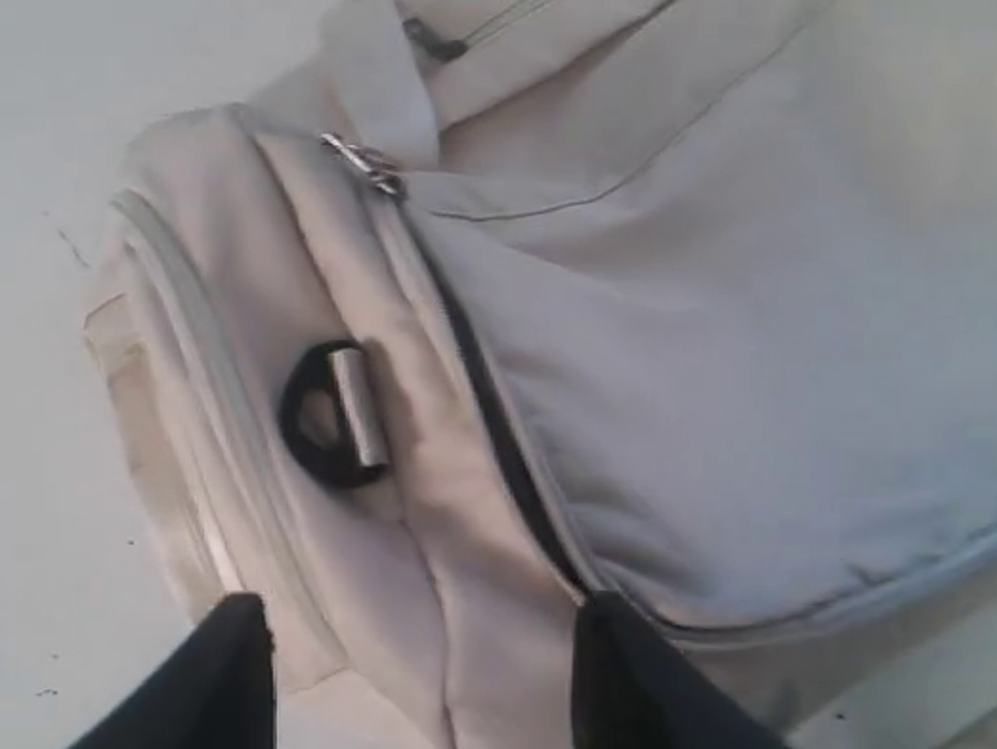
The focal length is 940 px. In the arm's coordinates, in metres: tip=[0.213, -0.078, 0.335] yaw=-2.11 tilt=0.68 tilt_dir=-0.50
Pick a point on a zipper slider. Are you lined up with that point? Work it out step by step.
Zipper slider: at (371, 165)
Going straight down, the gripper lands at: (434, 695)
Error right in the picture: about -0.020 m
Error up in the picture: about 0.166 m
Picture right, in the arm's axes = (cos(yaw), sin(yaw)) = (cos(-2.11), sin(-2.11)) = (-0.513, -0.858)
Picture up, in the arm's axes = (-sin(yaw), cos(yaw)) = (0.858, -0.513)
Move = error right * picture right + error up * picture up = -0.020 * (-0.513, -0.858) + 0.166 * (0.858, -0.513) = (0.153, -0.068) m
Goal = tip + move = (0.213, -0.078) + (0.153, -0.068) = (0.366, -0.146) m
Length of the move = sqrt(0.153^2 + (-0.068)^2) = 0.167 m
Lined up (within 0.02 m)? 0.167 >= 0.02, so no
